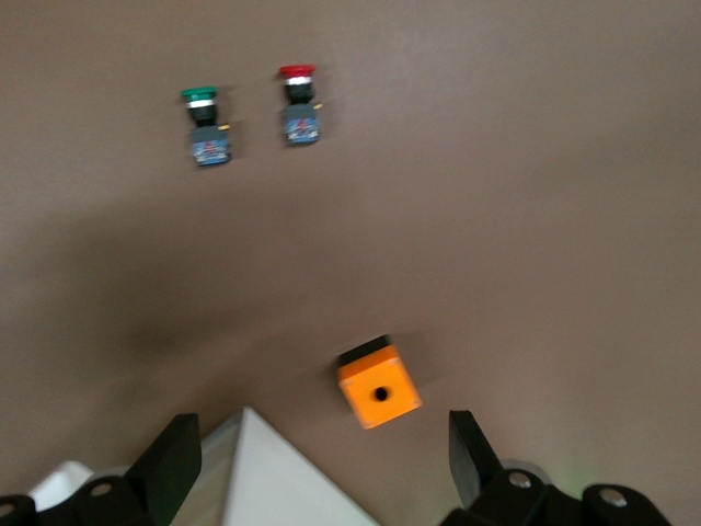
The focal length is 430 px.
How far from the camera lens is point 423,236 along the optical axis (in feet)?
1.722

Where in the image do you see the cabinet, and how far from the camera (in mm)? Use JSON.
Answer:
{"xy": [263, 477], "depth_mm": 475}

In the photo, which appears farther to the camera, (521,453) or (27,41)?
(521,453)

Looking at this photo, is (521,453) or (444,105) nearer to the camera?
(444,105)

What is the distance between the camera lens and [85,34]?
0.428 m

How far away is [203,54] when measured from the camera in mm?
445

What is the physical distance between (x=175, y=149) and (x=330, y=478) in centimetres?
49.2

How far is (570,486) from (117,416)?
68.0 centimetres

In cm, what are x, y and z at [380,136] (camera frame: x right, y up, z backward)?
(3.2, 14.7, -48.7)

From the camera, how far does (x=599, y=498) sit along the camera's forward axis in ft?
0.313

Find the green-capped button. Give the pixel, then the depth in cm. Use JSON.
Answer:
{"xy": [205, 125], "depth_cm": 44.6}

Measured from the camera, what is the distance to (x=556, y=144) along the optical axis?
507 millimetres

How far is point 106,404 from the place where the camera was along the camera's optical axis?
1.787ft

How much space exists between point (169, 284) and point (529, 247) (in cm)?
45.2

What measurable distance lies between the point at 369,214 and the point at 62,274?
0.368 m

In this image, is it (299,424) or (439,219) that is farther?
(299,424)

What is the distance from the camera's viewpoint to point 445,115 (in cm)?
48.6

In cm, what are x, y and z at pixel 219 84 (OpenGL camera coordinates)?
(-14.4, 19.4, -45.5)

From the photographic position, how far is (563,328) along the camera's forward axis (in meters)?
0.582

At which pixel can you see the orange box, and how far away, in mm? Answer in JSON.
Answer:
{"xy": [378, 392], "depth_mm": 522}
